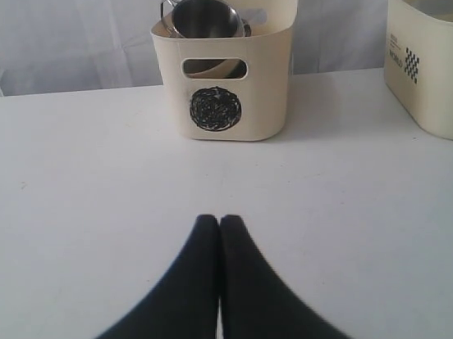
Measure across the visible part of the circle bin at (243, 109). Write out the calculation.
Physical size ≈ 15.6 cm
Edges: (159, 66), (288, 66)
Size in pixels = 288 - 159 = 129 px
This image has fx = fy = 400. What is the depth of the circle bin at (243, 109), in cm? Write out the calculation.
Distance from the camera = focal length · physical size / size in pixels = 400 · 15.6 / 129 = 48.4 cm
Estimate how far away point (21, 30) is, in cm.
75.6
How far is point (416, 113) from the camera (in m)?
0.52
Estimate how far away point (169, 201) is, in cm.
43.3
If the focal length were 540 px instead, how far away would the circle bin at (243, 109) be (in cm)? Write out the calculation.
Distance from the camera = focal length · physical size / size in pixels = 540 · 15.6 / 129 = 65.3 cm
